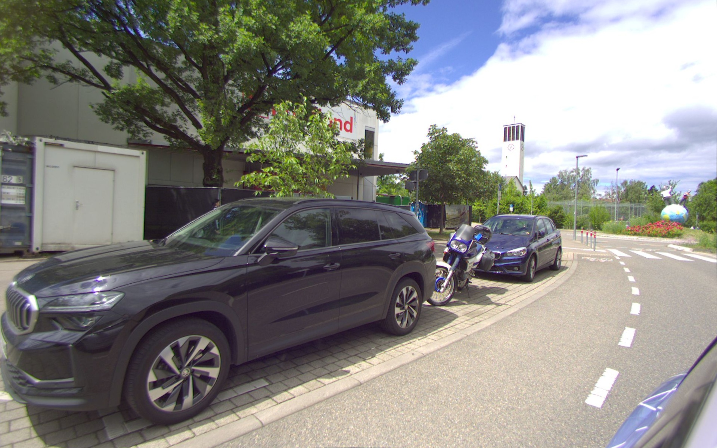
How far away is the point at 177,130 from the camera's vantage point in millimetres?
16763

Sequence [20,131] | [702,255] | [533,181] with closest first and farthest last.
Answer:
[702,255]
[20,131]
[533,181]

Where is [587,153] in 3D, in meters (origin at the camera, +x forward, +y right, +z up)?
(22.36, 14.10, 3.86)

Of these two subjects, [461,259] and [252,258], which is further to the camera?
[461,259]

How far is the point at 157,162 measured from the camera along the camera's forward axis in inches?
869

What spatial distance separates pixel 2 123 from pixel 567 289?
21498mm

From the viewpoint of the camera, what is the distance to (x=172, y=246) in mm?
3465

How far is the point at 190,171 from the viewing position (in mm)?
23268

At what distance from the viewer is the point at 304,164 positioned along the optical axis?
855 centimetres

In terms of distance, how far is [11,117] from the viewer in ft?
51.8

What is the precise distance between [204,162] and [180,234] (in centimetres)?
1421

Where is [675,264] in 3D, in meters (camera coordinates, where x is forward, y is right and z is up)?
(12.31, 10.68, -1.43)

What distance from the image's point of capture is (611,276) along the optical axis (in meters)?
9.58

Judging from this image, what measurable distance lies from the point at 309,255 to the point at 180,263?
113 centimetres

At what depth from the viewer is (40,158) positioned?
30.8 feet

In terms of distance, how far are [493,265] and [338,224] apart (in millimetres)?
4473

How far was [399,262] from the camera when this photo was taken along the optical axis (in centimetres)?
441

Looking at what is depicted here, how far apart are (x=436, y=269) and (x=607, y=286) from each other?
17.8 feet

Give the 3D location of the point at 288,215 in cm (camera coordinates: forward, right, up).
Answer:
(352, -63, 4)

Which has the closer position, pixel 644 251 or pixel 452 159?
pixel 644 251

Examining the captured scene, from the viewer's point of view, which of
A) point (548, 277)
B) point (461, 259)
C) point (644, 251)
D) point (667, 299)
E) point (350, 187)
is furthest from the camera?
point (350, 187)

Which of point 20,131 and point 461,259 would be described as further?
point 20,131

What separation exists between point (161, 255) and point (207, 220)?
55.2 inches
